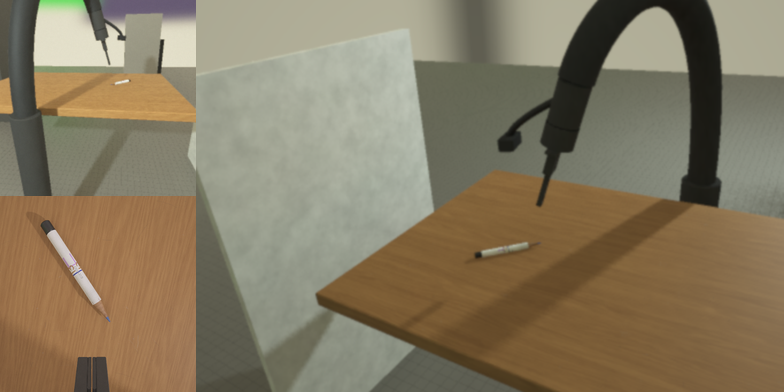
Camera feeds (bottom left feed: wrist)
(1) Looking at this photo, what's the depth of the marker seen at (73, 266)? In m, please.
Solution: 0.20 m
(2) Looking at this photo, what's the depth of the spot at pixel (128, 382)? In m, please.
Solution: 0.22 m
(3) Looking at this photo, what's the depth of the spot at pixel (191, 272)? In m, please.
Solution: 0.21 m
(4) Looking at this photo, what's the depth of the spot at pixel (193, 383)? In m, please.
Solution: 0.22 m
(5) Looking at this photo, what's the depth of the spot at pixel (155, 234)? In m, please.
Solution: 0.21 m
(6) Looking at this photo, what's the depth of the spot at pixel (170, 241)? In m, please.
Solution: 0.21 m
